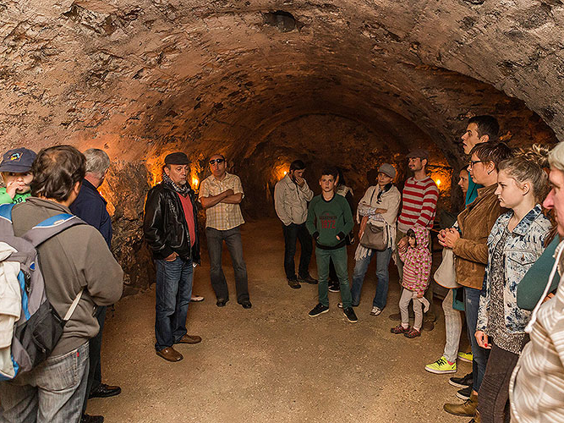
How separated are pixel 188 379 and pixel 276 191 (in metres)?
2.86

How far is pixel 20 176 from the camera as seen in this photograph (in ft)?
8.19

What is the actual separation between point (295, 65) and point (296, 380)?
3.86 meters

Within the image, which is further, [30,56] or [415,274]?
[415,274]

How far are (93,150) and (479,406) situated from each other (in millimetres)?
2972

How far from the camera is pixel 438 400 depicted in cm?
308

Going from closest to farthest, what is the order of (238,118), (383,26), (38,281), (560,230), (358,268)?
(560,230)
(38,281)
(383,26)
(358,268)
(238,118)

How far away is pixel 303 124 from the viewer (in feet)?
34.0

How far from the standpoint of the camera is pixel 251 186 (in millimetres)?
10560

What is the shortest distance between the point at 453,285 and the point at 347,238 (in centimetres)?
168

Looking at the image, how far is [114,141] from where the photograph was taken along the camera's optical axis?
4541 mm

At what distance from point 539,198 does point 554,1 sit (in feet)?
3.38

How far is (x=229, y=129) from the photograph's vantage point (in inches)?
293

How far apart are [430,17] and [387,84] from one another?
245 centimetres

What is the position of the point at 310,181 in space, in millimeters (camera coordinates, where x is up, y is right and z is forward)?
(872, 835, 11518)

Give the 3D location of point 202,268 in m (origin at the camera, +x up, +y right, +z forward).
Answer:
(-0.91, -1.27, 6.32)

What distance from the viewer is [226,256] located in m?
7.25

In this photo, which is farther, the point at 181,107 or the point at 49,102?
the point at 181,107

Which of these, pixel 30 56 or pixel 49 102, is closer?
pixel 30 56

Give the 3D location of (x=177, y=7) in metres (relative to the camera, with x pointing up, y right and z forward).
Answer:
(1.54, -0.79, 2.99)

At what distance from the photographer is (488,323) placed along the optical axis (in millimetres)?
2359

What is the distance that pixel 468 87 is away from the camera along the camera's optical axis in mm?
4378

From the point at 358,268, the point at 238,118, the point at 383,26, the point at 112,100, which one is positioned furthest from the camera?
the point at 238,118
